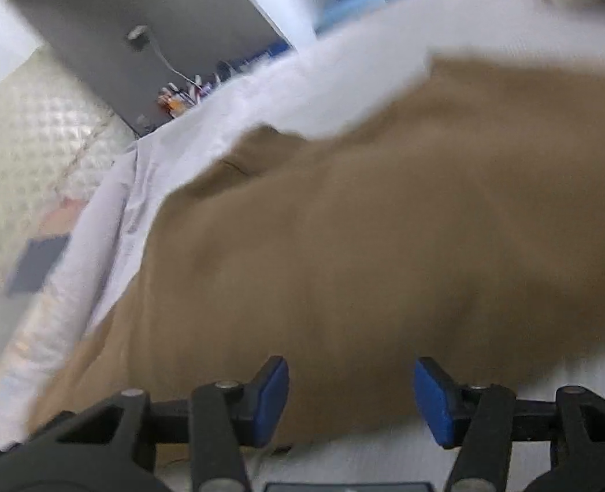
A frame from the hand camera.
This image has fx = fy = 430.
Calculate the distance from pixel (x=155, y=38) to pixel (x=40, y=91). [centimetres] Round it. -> roughly 53 centimeters
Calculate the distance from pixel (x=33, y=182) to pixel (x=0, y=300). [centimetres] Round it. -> roughly 35 centimeters
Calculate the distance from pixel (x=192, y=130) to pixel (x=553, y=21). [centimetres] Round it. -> roughly 71 centimeters
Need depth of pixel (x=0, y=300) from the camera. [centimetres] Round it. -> The camera is 84 centimeters from pixel (x=0, y=300).
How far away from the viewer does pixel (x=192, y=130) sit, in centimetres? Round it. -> I'd estimate 86 centimeters.
